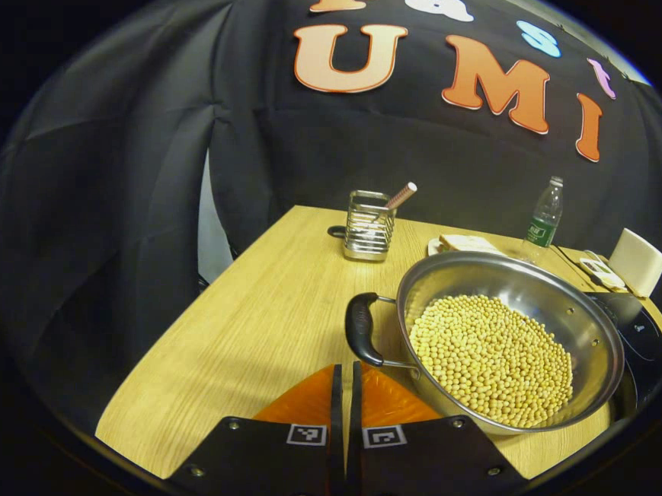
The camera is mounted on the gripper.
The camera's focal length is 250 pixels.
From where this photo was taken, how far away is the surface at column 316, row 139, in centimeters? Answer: 62.7 cm
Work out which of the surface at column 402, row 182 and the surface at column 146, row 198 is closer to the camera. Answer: the surface at column 146, row 198
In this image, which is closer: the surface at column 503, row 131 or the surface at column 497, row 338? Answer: the surface at column 497, row 338
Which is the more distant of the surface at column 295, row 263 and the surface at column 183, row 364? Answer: the surface at column 295, row 263
